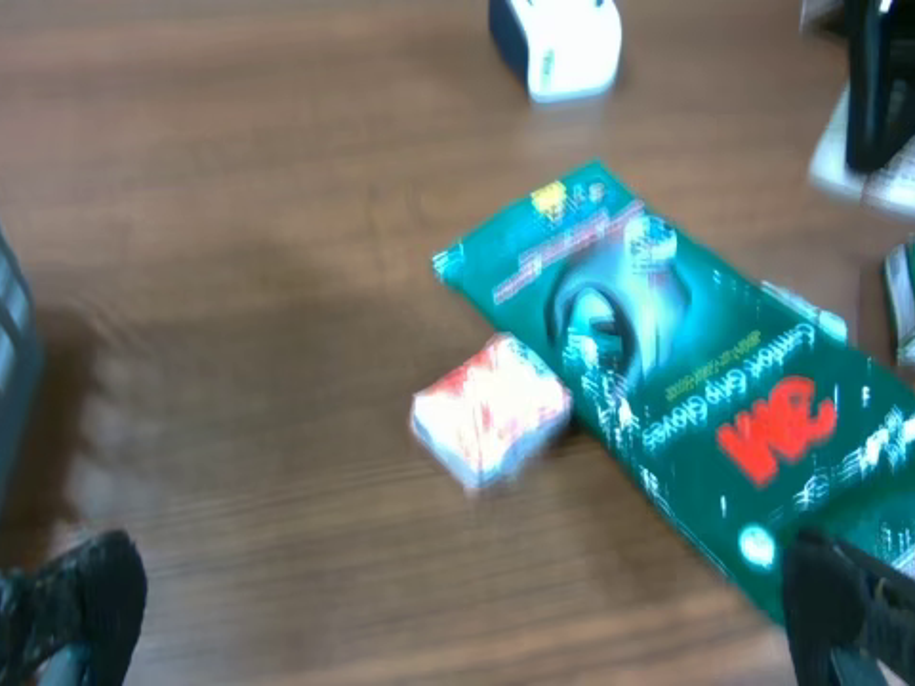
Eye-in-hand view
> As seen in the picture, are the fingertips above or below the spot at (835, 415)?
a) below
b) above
a)
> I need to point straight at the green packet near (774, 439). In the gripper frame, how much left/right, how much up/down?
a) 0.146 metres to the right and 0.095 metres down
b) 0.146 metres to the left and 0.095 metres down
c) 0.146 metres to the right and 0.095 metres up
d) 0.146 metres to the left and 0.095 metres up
a)
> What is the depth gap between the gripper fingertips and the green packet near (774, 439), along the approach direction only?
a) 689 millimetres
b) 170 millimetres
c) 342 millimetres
b)
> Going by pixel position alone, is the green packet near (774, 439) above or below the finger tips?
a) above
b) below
a)
